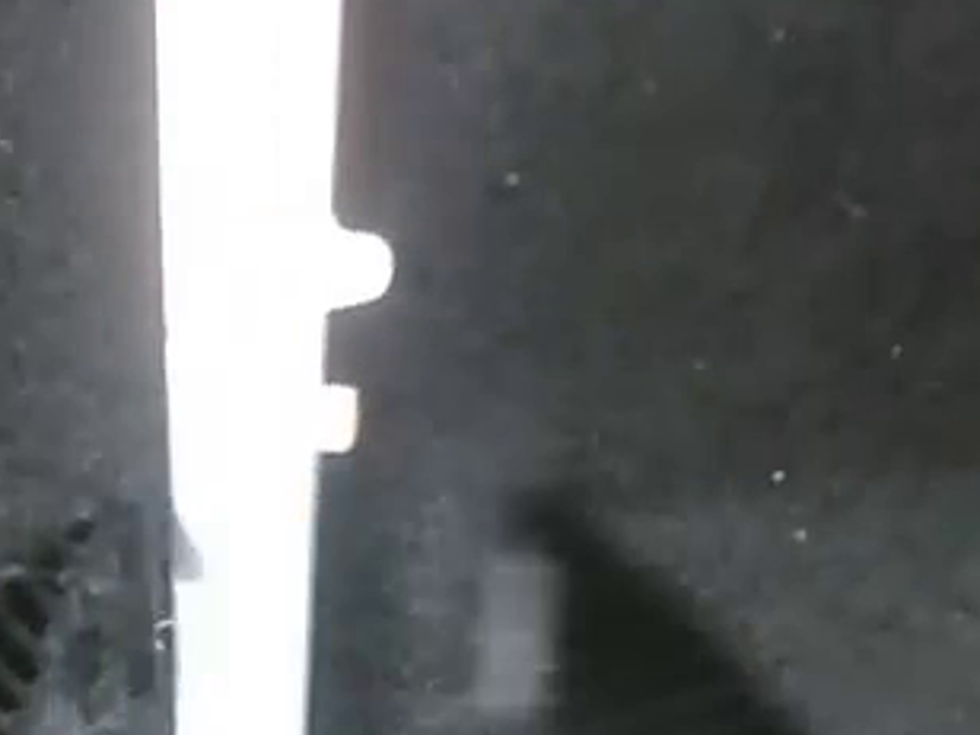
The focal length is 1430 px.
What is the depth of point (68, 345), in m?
0.13
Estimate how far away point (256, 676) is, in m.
0.15
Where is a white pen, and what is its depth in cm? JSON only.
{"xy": [246, 84], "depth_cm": 10.9}
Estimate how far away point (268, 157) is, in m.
0.11
